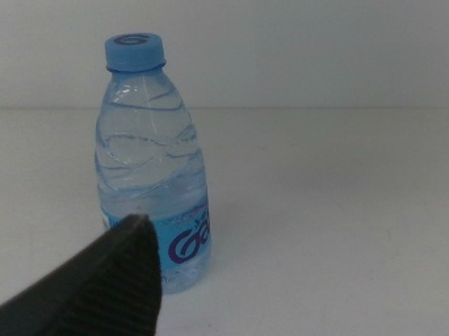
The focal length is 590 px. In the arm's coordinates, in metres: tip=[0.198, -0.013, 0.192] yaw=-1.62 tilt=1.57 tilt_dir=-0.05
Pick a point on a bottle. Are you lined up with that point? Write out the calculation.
Bottle: pixel (147, 152)
Going straight down, the gripper lands: below the image
Gap right in the image ≈ -0.100 m
Gap up in the image ≈ 0.209 m
Image right, in the arm's axes = (cos(yaw), sin(yaw)) = (cos(-1.62), sin(-1.62)) = (-0.049, -0.999)
Image up, in the arm's axes = (-sin(yaw), cos(yaw)) = (0.999, -0.049)
Move = gap right · image right + gap up · image up = -0.100 · (-0.049, -0.999) + 0.209 · (0.999, -0.049) = (0.214, 0.090) m
New position = tip + move = (0.198, -0.013) + (0.214, 0.090) = (0.412, 0.077) m
Length of the move = √(0.214² + 0.090²) = 0.232 m
Lined up (within 0.02 m)? 0.232 ≥ 0.02, so no
